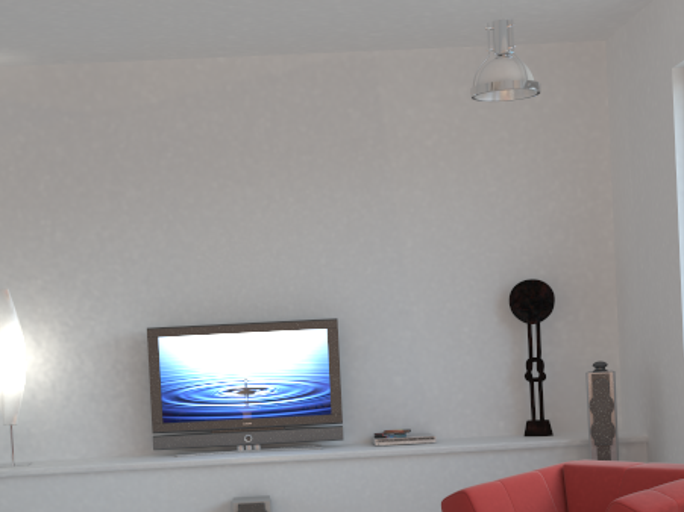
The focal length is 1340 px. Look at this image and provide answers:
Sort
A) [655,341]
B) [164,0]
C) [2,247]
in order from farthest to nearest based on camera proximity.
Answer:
[2,247] > [655,341] > [164,0]

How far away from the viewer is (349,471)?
916 cm

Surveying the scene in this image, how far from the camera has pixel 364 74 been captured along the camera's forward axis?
9952 millimetres

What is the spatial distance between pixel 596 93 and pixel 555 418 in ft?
7.89

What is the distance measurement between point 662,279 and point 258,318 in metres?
2.86

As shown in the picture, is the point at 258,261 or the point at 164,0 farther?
the point at 258,261

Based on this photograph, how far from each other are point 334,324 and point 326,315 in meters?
0.26

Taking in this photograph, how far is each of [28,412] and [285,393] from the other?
188 cm

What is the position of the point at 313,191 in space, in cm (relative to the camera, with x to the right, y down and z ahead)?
(-21, -46, 987)

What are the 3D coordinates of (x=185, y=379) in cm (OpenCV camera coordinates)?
(-111, 88, 948)

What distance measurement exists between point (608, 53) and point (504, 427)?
9.27 feet

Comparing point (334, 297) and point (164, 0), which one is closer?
point (164, 0)

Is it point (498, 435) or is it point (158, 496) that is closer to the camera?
point (158, 496)

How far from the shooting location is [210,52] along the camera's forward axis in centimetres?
969

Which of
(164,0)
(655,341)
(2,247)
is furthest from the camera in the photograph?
(2,247)

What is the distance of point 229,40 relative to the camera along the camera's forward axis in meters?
9.35

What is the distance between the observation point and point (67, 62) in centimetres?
977

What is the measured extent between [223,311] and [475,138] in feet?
7.31

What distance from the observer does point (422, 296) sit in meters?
9.88

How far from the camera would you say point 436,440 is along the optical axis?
943 cm

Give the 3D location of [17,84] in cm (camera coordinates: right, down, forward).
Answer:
(-234, -123, 978)

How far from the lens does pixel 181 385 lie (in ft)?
31.1

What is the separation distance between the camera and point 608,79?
32.9 feet
